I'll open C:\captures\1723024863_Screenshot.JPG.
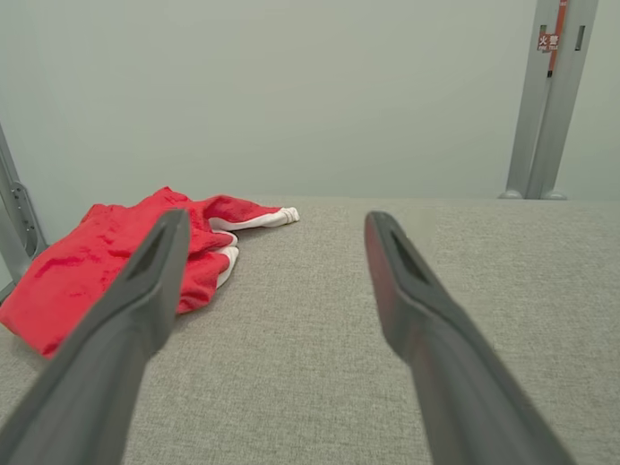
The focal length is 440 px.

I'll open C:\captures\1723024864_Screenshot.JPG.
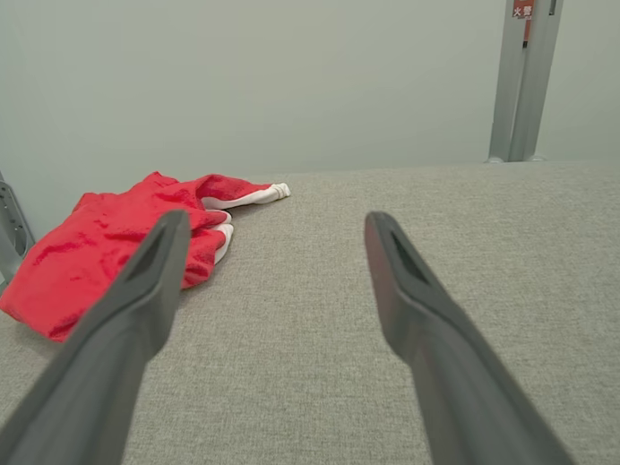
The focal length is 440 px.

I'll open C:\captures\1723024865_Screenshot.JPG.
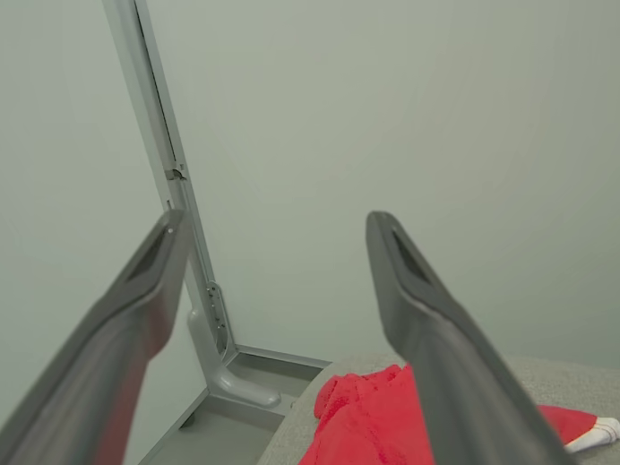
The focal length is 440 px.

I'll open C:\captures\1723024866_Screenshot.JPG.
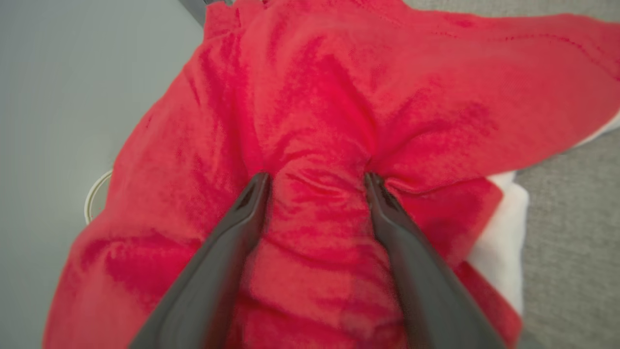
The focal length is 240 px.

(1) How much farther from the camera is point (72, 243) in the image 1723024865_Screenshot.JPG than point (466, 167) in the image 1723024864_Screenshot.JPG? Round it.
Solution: 13 cm.
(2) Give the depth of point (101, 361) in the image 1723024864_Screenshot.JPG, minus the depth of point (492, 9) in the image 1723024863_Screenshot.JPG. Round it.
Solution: -58 cm.
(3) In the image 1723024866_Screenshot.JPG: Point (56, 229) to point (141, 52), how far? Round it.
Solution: 39 cm.
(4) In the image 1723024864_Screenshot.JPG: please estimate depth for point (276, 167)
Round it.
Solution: 82 cm.
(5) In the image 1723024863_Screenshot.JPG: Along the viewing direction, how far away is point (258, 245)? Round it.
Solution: 40 cm.
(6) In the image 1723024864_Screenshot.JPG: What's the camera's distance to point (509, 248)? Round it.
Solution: 34 cm.
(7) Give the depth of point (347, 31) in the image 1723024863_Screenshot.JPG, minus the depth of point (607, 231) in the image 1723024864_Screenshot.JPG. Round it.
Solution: 33 cm.
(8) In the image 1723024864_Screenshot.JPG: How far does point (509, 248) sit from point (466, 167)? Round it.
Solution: 16 cm.
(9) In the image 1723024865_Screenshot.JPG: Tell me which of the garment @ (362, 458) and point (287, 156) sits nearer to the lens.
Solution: The garment @ (362, 458).
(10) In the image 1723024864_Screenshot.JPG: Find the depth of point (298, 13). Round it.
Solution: 68 cm.
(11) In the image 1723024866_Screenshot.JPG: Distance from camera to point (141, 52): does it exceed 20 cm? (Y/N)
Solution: Y.
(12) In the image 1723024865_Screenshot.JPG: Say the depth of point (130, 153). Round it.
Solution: 69 cm.
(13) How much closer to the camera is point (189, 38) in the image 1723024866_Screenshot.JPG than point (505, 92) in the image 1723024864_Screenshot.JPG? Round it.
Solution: 18 cm.
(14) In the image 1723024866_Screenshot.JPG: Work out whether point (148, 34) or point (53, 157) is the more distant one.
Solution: Point (148, 34).
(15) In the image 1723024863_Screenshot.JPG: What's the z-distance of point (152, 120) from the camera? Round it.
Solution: 78 cm.
